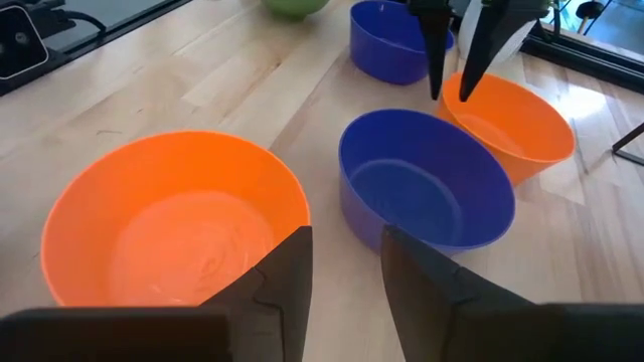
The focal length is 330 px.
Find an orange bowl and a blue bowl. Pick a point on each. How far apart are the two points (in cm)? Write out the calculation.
Orange bowl: pixel (175, 212), depth ≈ 20.1 cm
Blue bowl: pixel (426, 184), depth ≈ 26.1 cm
Gap in the image plane ≈ 17.5 cm
Depth gap = 26.1 − 20.1 = 6.0 cm
Total distance = √(gap in the image plane² + depth gap²) = √(17.5² + 6.0²) = 18.5 cm
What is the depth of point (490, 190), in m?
0.224
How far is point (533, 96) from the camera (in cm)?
30.2
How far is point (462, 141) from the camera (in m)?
0.243
